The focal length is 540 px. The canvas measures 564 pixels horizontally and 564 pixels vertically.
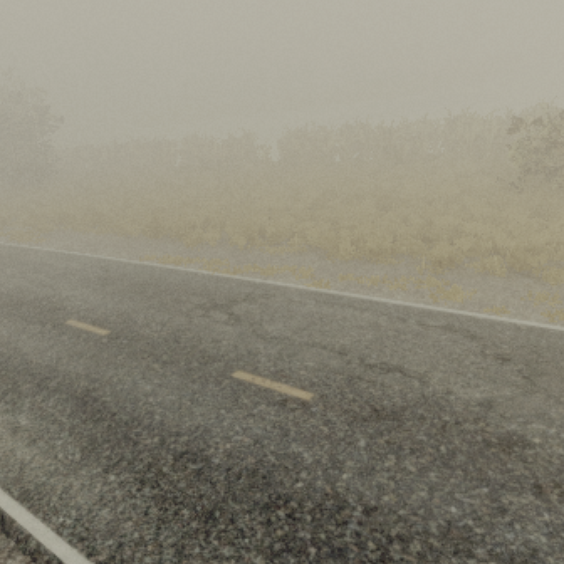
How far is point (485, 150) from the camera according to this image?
21560mm

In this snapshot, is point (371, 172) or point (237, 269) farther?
point (371, 172)

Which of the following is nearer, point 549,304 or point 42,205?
point 549,304

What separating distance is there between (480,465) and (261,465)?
8.24 ft

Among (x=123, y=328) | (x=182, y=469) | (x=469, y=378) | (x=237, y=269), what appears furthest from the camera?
(x=237, y=269)

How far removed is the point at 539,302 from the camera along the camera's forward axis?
400 inches

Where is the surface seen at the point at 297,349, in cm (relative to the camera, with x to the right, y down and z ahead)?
(24, 116, 908)

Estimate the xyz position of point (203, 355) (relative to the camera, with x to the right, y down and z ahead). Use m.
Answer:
(-1.39, 1.29, 9.29)

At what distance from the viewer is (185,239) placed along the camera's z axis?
16.5 m

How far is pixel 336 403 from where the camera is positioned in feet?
24.5

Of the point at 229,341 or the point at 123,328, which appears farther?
the point at 123,328

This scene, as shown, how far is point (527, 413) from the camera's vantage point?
270 inches

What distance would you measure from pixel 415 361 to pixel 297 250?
23.1 ft

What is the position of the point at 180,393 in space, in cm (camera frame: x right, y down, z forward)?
(-160, 176, 822)

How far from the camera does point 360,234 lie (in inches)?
561

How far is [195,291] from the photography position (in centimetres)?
1239

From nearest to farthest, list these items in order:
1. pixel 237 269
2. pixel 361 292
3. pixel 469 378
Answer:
pixel 469 378, pixel 361 292, pixel 237 269

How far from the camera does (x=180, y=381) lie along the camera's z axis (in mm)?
8544

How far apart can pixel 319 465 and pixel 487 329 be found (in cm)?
424

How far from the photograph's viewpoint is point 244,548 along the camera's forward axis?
17.7 feet

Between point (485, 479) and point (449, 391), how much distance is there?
170cm
